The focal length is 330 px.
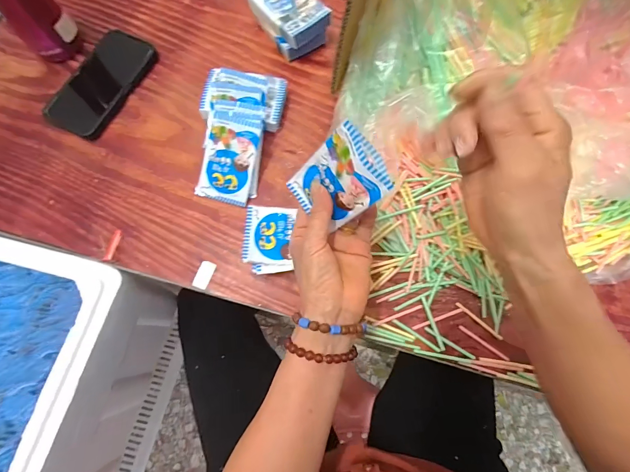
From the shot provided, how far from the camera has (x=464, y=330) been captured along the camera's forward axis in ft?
1.261

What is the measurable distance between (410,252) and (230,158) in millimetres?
249

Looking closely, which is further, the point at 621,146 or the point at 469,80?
the point at 621,146

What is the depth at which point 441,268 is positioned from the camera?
0.392 m

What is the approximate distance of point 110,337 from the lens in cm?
40.0

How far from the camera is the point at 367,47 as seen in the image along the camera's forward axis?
38.3cm

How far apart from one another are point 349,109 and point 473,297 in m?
0.266

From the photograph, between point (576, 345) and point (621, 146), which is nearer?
point (576, 345)

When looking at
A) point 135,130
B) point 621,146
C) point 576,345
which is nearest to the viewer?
point 576,345

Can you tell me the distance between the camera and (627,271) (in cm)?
38.4

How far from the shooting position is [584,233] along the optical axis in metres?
0.396

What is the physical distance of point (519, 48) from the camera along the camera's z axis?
0.374m

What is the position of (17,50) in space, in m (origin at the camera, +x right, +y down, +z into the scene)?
(-0.441, -0.275, 0.489)

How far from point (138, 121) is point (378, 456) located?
53.3 centimetres

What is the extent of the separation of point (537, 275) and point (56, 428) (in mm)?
471

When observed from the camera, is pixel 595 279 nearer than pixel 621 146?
No

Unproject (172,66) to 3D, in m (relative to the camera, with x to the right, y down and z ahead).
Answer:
(-0.207, -0.248, 0.480)

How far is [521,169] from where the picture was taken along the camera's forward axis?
200mm

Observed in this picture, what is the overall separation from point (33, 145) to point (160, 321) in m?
0.305

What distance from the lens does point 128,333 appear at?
0.445 meters

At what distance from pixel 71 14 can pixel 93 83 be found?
3.79 inches

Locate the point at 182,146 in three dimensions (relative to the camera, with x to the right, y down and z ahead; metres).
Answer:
(-0.180, -0.121, 0.448)

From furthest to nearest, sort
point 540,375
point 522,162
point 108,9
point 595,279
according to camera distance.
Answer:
point 108,9, point 595,279, point 540,375, point 522,162
